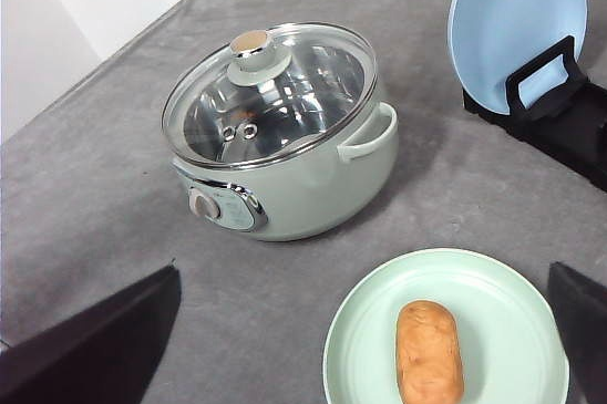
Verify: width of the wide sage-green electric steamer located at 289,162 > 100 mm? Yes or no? yes
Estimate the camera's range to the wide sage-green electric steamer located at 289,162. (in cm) It's about 46.4 cm away.
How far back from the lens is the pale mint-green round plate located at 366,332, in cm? Roughly 45.8 cm.
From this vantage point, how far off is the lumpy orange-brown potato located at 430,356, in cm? I'd estimate 38.6 cm.
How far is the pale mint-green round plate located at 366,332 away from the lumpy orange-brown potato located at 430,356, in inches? Roughly 3.4 in.
